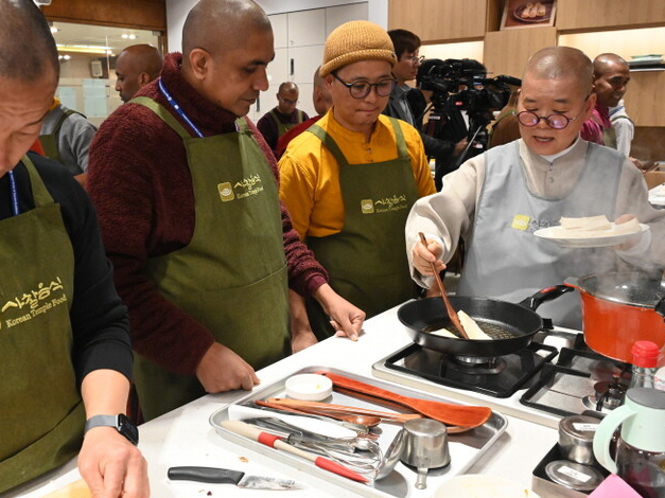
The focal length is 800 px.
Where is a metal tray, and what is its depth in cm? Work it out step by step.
Location: (402, 474)
Endpoints: (209, 419), (474, 461)
Size in pixels = sqrt((474 - 209)^2 + (461 - 419)^2) = 268 px
True size ≈ 44.8 cm
Depth = focal length * true size / size in pixels = 800 * 44.8 / 268 = 133.7 cm
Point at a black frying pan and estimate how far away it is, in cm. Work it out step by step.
Location: (486, 315)
Endpoints: (405, 325), (571, 289)
Size in pixels = sqrt((571 - 405)^2 + (325 - 289)^2) = 170 px
True size ≈ 39.1 cm
Depth = focal length * true size / size in pixels = 800 * 39.1 / 170 = 184.0 cm
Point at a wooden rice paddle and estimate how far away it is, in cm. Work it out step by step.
Location: (420, 405)
Endpoints: (322, 373), (486, 420)
Size in pixels = sqrt((486 - 322)^2 + (420 - 373)^2) = 171 px
True size ≈ 30.9 cm
Depth = focal length * true size / size in pixels = 800 * 30.9 / 171 = 144.6 cm
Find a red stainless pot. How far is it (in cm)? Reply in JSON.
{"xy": [637, 315], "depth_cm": 150.1}
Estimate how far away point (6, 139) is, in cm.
117.1
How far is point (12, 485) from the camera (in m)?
1.275
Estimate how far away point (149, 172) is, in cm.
173.0
